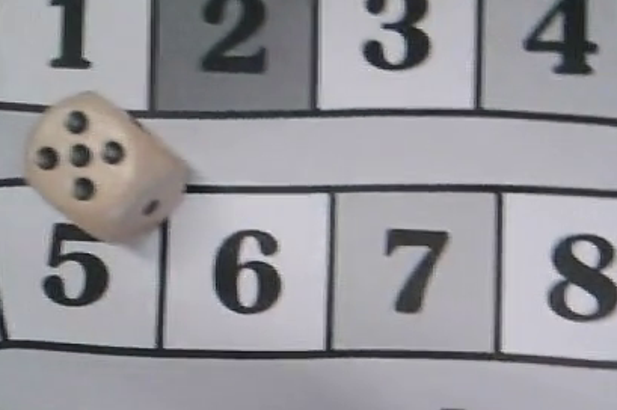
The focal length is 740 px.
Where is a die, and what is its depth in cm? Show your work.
Location: (97, 163)
Edge pixels: (66, 215), (139, 124)
Apparent size = √((139 − 66)² + (215 − 124)²) = 117 px
Physical size ≈ 2.8 cm
Distance from the camera = focal length × physical size / apparent size = 740 × 2.8 / 117 = 17.7 cm
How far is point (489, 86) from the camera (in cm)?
20.6
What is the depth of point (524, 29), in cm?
20.6
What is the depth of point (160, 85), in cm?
21.1
